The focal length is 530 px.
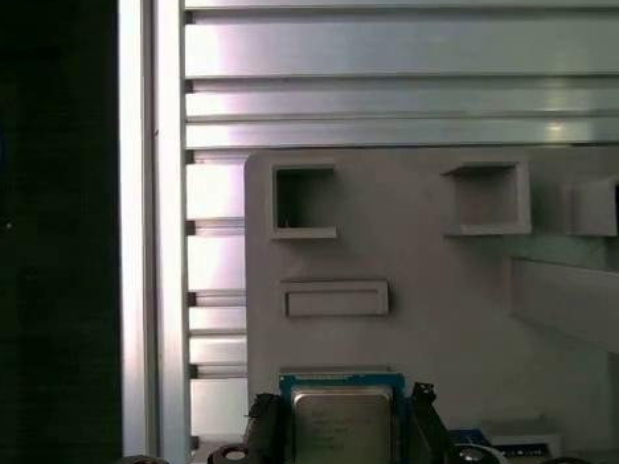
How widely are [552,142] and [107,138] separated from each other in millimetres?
1026

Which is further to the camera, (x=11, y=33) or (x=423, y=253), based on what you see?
(x=11, y=33)

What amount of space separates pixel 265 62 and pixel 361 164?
3.15 inches

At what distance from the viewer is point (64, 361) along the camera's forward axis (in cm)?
113.7

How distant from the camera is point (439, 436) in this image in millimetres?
128

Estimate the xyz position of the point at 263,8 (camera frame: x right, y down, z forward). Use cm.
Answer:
(-2.6, -12.7, 29.3)

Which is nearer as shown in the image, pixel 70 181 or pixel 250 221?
pixel 250 221

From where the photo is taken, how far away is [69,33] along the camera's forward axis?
3.691 feet

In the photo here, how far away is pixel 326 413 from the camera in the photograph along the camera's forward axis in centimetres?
15.3

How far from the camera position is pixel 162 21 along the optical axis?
0.292 m

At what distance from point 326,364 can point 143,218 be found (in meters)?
0.129

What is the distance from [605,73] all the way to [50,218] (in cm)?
111.3

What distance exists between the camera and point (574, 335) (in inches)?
8.69

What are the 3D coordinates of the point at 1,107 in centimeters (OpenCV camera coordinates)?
(-67.4, -27.3, 113.0)

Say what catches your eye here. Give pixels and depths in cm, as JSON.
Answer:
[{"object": "grey tray", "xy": [418, 270], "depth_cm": 28.9}, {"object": "cpu", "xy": [341, 443], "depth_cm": 15.4}]

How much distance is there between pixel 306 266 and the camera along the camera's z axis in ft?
0.946

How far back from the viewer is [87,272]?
1136 millimetres
